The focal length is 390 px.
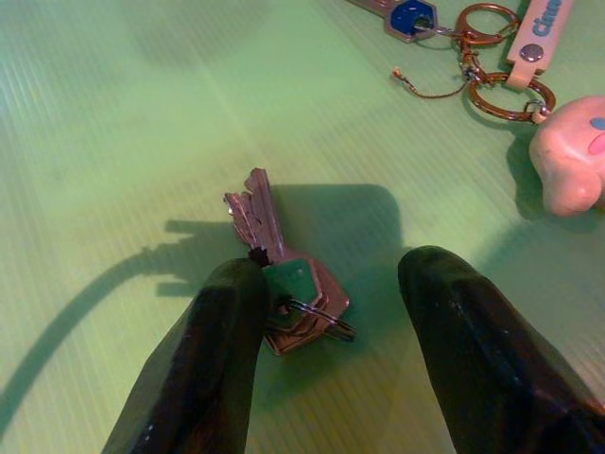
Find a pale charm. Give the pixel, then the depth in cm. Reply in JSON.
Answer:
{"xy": [567, 165], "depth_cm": 10.6}

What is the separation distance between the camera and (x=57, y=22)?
6.42 inches

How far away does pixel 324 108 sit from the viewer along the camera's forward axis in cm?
14.4

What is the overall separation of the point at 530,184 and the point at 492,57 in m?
0.057

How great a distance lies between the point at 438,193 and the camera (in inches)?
5.03

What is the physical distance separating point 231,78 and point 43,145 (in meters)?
0.073

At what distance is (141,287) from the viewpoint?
0.381 feet

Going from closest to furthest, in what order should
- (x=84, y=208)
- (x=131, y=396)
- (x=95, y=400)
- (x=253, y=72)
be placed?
(x=131, y=396) → (x=95, y=400) → (x=84, y=208) → (x=253, y=72)

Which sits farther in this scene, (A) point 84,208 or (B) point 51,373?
(A) point 84,208

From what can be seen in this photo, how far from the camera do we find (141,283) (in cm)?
11.7

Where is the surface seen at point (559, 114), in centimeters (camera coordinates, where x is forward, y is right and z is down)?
(11.1, 7.3, -3.4)

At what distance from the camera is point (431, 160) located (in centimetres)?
13.3

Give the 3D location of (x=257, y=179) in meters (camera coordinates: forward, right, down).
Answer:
(0.121, -0.016, -0.016)

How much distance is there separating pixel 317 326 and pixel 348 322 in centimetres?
1.1

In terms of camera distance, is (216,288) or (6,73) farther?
(6,73)

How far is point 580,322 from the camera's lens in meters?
0.111

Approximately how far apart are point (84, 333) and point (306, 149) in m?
0.091

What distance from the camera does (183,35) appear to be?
160 mm

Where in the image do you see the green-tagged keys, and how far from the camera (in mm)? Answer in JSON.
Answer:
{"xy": [283, 288], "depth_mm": 105}
